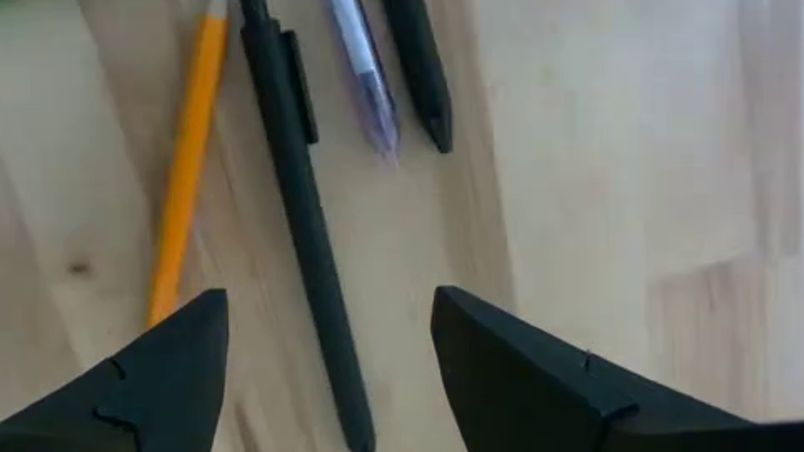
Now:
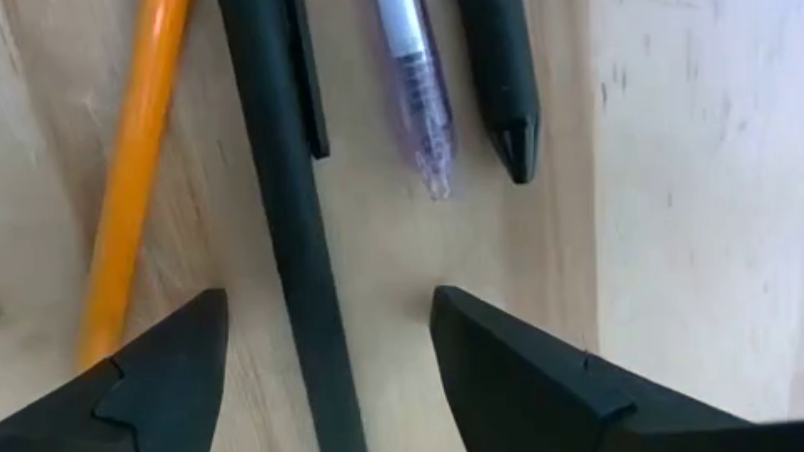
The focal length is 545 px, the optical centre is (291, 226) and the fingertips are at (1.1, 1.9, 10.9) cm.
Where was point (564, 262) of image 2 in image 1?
[480, 208]
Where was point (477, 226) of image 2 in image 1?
[419, 183]
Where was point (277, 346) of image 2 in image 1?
[288, 279]
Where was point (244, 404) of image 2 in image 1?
[265, 333]
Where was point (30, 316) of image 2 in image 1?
[112, 271]
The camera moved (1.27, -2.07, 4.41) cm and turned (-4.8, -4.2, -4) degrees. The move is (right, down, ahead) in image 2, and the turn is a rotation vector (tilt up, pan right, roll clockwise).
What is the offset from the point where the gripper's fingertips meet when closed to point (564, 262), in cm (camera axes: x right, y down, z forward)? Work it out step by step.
Same point in image 1: (480, 208)
Lens distortion: small
Corrected for the turn = (480, 208) rotated by (4.8, 4.2, 4) degrees = (530, 176)
Disparity in y = 176 - 262 = -86 px
Pixels from centre = 176 - 226 = -50 px
Depth = (focal length * move down - pixels from centre * move ahead) / disparity = (545 * (-2.07) - (-50) * 4.41) / (-86) = (-1128.15 - (-220.5)) / (-86) = -907.65 / (-86) = 10.6 cm
Right of the camera = (x - centre x) * depth / focal length = (564 - 291) * 10.6 / 545 = 5.3 cm
Down from the camera = (y - centre y) * depth / focal length = (262 - 226) * 10.6 / 545 = 0.7 cm
Offset = (right, down, depth) - fingertips = (5.3, 0.7, 10.6) - (1.1, 1.9, 10.9) = (4.2, -1.2, -0.3) cm
Between the fingers? maybe
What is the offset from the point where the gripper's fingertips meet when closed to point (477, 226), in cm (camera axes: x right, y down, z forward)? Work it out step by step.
Same point in image 1: (419, 183)
Lens distortion: small
Corrected for the turn = (419, 183) rotated by (4.8, 4.2, 4) degrees = (468, 146)
Disparity in y = 146 - 226 = -80 px
Pixels from centre = 146 - 226 = -80 px
Depth = (focal length * move down - pixels from centre * move ahead) / disparity = (545 * (-2.07) - (-80) * 4.41) / (-80) = (-1128.15 - (-352.8)) / (-80) = -775.35 / (-80) = 9.7 cm
Right of the camera = (x - centre x) * depth / focal length = (477 - 291) * 9.7 / 545 = 3.3 cm
Down from the camera = (y - centre y) * depth / focal length = (226 - 226) * 9.7 / 545 = 0.0 cm
Offset = (right, down, depth) - fingertips = (3.3, 0.0, 9.7) - (1.1, 1.9, 10.9) = (2.2, -1.9, -1.2) cm
Between the fingers? no
